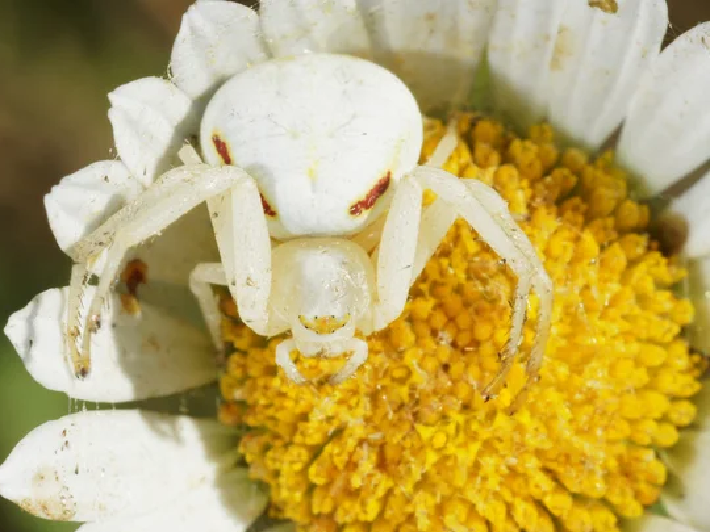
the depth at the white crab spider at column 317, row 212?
4.1 cm
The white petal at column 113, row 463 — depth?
4.2 cm
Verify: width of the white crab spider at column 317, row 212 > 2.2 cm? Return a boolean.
false
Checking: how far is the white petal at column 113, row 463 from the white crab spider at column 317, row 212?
0.9 cm
